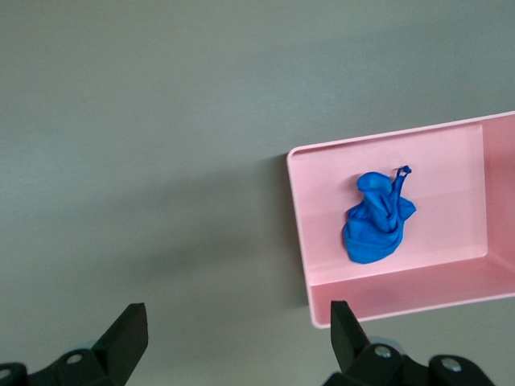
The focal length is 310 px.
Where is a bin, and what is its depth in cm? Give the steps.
Pixel: (451, 153)
Edges: (399, 131), (428, 309)
Apparent span = sqrt((428 - 399)^2 + (309 - 131)^2) = 180 px
Real span: about 25.3 cm
Distance from the camera = focal length * real span / apparent span = 310 * 25.3 / 180 = 43.6 cm
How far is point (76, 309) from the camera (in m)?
0.50
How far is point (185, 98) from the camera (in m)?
0.45
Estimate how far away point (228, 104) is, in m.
0.45
